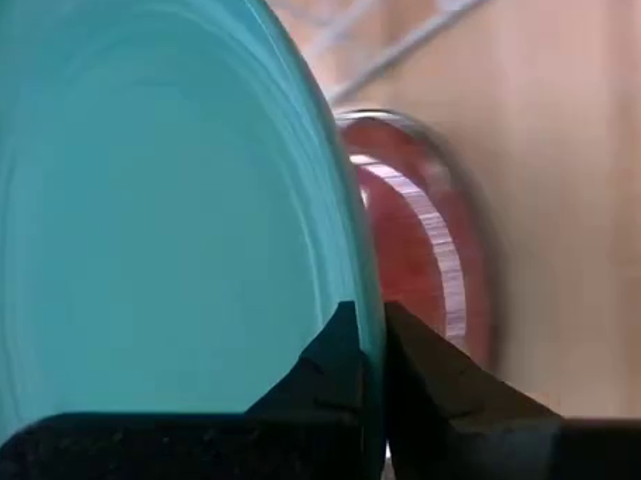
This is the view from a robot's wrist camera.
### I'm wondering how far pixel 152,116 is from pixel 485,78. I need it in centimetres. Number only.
15.5

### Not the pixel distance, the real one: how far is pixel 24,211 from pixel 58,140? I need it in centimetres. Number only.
3.9

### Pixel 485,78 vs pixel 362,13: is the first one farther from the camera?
no

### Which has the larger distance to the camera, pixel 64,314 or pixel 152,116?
pixel 64,314

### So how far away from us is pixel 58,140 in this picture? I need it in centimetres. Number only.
17.9

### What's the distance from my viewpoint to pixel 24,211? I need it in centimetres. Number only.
19.4

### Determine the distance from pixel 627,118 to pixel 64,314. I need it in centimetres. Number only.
23.3

